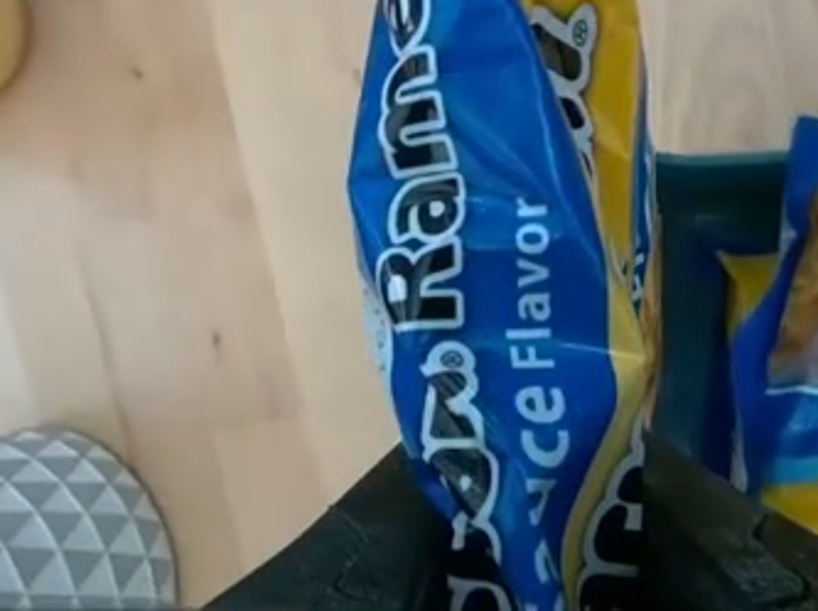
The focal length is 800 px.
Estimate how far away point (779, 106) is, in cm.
23.3
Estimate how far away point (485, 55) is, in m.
0.076
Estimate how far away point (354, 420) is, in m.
0.295
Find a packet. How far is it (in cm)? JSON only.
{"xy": [499, 158], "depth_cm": 7.4}
